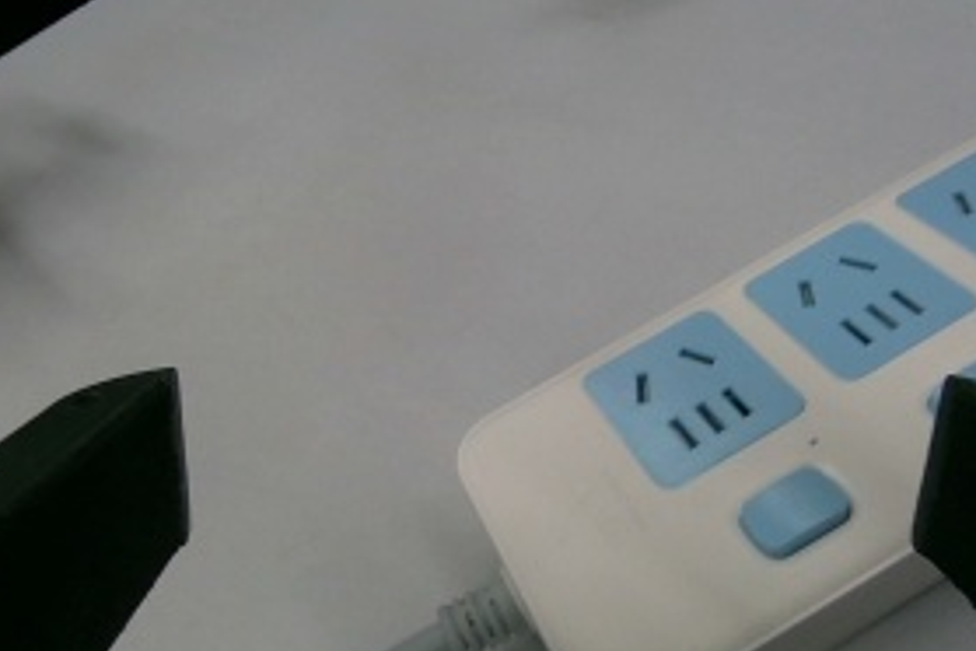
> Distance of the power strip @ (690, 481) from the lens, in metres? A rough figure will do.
Its depth is about 0.15 m.
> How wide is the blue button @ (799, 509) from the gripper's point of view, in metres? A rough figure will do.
About 0.01 m.
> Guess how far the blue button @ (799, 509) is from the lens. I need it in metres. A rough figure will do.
Maybe 0.13 m.
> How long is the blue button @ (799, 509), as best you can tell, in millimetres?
Roughly 18 mm.
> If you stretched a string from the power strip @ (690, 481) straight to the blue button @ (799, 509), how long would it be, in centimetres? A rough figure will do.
It comes to 2 cm.
